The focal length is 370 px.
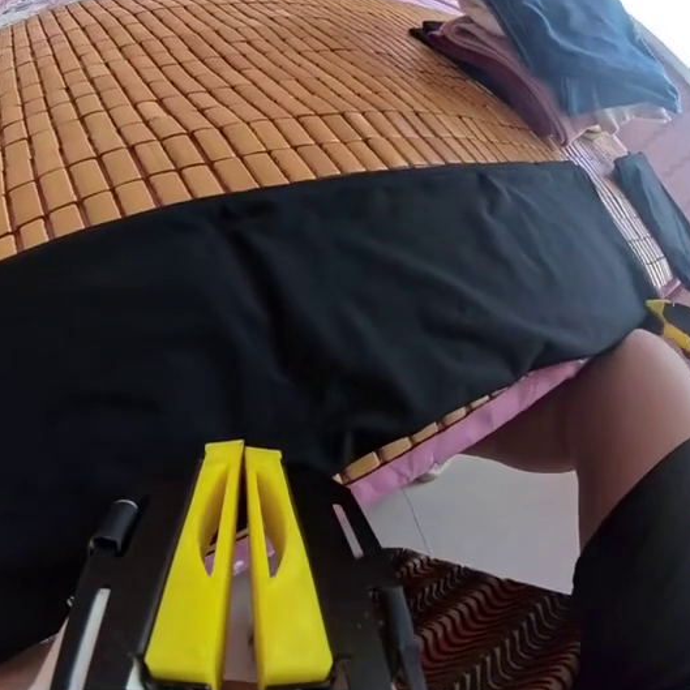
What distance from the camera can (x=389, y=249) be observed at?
24.1 cm

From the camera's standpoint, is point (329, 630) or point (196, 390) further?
point (196, 390)

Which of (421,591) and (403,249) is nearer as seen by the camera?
(403,249)

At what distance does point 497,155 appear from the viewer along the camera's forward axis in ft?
1.265

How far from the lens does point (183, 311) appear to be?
17.4 cm

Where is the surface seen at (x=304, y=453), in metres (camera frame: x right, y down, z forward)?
(-0.019, 0.053, 0.175)

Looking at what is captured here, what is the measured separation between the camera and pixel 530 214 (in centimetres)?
34.0

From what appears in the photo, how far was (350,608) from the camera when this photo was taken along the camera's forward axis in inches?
2.43

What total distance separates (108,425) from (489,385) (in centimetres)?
22.2

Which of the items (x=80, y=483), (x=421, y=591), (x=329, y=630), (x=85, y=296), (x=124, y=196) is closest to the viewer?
(x=329, y=630)

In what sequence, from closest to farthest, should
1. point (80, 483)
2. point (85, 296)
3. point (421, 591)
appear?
point (80, 483), point (85, 296), point (421, 591)

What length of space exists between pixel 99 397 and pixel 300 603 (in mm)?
139

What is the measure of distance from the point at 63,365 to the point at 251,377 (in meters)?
0.094

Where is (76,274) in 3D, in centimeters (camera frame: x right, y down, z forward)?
(-13.7, -4.6, 16.1)

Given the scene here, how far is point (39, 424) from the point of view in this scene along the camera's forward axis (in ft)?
0.420

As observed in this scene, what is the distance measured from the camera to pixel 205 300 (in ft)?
0.594

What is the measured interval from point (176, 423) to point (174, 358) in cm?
3.2

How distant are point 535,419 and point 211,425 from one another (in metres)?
0.402

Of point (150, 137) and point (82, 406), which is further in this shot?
point (150, 137)

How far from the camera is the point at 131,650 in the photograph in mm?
41

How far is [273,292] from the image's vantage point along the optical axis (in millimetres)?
197

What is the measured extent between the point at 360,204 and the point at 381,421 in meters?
0.150

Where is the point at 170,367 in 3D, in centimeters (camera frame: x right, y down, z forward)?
(-8.2, 0.8, 16.1)
